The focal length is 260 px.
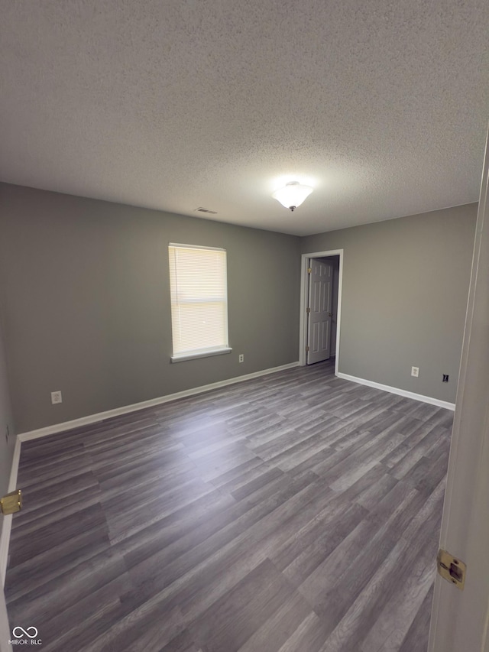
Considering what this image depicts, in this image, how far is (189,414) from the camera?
3086mm

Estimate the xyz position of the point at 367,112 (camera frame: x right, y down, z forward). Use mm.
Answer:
(681, -1177, 1444)

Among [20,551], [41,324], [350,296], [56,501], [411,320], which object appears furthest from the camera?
[350,296]

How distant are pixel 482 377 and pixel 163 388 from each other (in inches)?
134

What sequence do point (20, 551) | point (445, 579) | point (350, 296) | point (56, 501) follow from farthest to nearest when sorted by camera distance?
point (350, 296), point (56, 501), point (20, 551), point (445, 579)

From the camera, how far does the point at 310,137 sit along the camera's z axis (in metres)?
1.68

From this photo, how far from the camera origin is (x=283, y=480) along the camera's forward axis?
6.61ft

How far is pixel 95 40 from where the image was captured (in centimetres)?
104

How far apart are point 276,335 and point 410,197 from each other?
2.69 metres

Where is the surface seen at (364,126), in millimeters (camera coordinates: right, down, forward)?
(714, -1190, 1562)

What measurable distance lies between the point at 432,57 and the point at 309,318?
13.2 ft

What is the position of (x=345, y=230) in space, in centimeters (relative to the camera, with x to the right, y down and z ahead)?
(159, -150, 411)

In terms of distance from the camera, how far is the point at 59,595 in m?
1.26

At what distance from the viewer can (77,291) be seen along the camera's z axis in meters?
2.75

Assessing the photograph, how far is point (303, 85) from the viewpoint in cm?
127

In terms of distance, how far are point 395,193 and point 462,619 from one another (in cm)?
304

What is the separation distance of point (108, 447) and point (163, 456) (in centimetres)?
57

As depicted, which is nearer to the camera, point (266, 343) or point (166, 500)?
point (166, 500)

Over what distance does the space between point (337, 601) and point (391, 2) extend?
8.01 feet

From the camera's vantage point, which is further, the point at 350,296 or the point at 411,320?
the point at 350,296

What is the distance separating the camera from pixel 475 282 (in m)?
0.47

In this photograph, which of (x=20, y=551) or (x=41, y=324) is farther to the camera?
(x=41, y=324)

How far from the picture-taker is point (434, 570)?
141cm
